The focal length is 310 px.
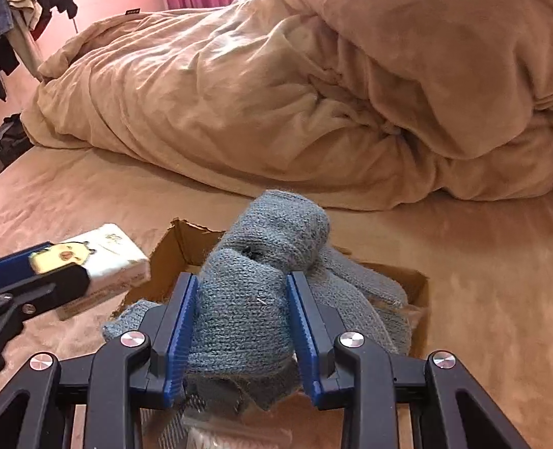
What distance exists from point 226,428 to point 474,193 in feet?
1.393

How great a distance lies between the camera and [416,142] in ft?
1.243

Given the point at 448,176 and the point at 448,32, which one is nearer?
the point at 448,32

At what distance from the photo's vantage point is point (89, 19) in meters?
1.641

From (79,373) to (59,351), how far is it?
0.987ft

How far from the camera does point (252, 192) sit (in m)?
0.434

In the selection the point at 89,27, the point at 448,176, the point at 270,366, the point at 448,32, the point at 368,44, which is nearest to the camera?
the point at 270,366

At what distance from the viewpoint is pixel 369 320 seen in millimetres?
135

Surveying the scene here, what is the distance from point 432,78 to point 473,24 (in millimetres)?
70

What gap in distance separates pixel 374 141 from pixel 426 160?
0.076m

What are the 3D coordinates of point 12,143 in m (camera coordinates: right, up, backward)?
(-1.316, 0.383, -1.126)

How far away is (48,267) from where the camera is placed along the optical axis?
0.466 ft

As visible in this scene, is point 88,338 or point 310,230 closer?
point 310,230

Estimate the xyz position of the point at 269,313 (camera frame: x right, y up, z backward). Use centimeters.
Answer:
(-0.2, -3.2, -10.9)

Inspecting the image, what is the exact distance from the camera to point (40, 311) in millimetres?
115

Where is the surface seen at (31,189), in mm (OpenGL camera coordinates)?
(-505, 64, -504)

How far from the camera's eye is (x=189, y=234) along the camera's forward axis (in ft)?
1.033

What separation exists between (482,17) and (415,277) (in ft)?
0.755

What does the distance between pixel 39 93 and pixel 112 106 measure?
368 millimetres

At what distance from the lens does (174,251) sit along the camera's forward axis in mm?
319

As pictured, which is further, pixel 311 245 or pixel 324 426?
pixel 324 426

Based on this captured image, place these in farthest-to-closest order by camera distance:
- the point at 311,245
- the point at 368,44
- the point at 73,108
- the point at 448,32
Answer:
the point at 73,108 > the point at 368,44 > the point at 448,32 > the point at 311,245

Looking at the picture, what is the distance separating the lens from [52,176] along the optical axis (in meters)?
0.530
